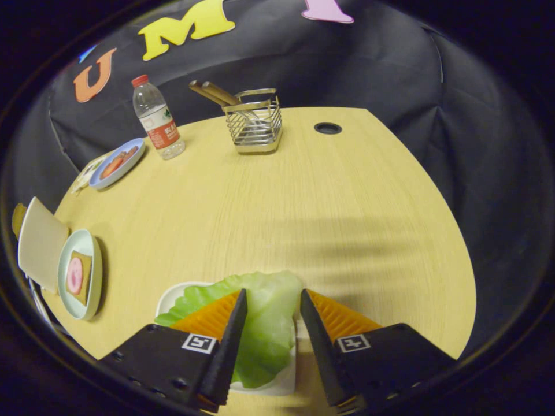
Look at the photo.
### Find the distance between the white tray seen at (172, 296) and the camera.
Looks like 0.143 meters.

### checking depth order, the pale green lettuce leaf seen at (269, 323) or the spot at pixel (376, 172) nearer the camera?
The pale green lettuce leaf seen at (269, 323), I think.

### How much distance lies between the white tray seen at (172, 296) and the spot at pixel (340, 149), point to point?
Straight line: 0.329 meters.

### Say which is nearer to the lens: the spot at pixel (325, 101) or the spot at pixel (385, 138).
the spot at pixel (385, 138)

